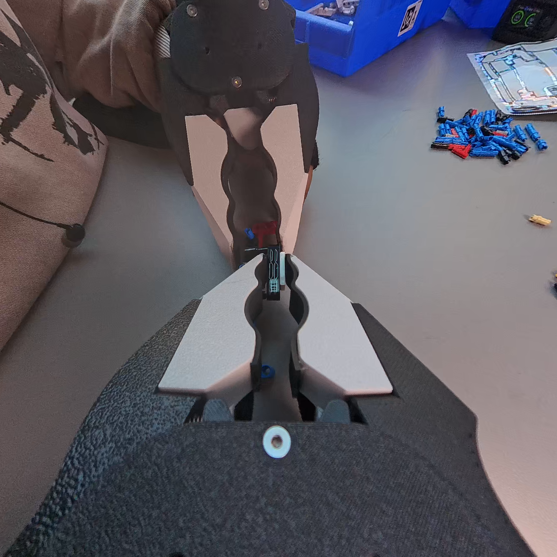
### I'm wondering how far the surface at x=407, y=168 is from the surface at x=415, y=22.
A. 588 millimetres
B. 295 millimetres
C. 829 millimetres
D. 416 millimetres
B

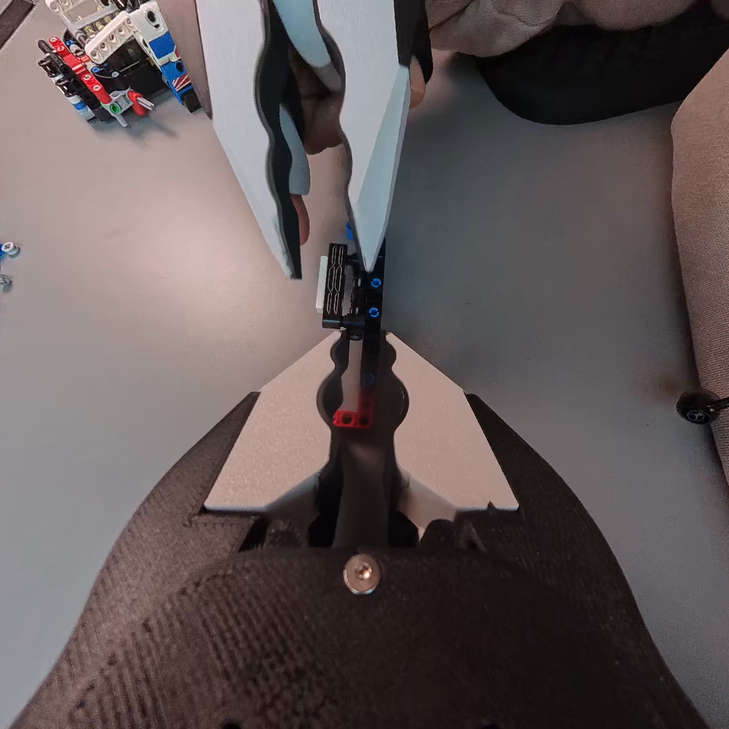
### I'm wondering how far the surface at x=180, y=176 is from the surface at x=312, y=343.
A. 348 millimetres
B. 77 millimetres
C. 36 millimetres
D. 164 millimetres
D

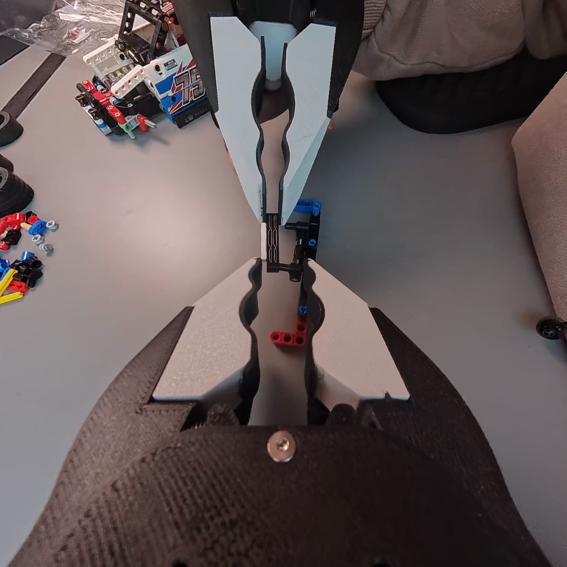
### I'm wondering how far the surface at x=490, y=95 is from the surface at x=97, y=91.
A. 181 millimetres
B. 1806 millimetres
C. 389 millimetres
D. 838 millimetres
C

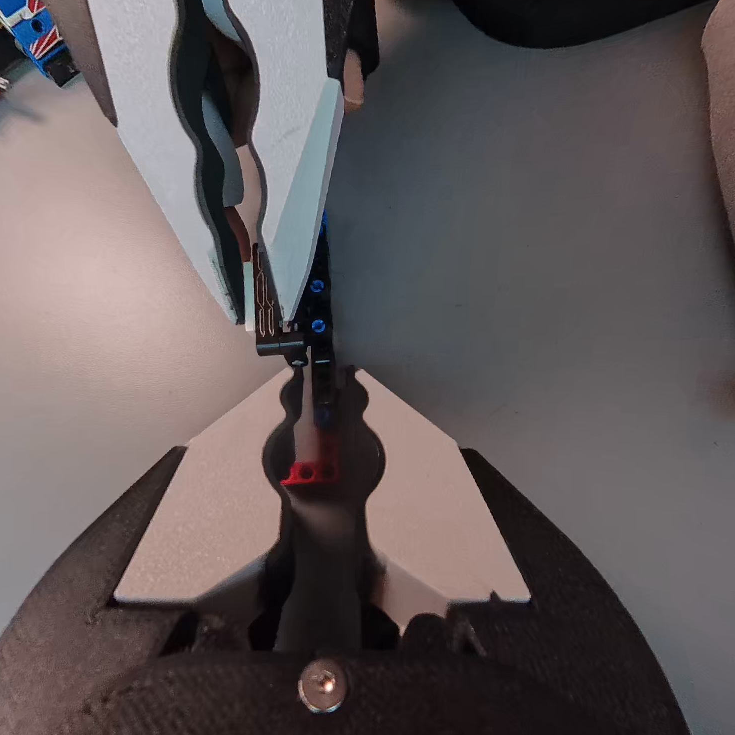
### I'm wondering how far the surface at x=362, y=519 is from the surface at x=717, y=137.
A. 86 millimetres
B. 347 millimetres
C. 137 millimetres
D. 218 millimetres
D

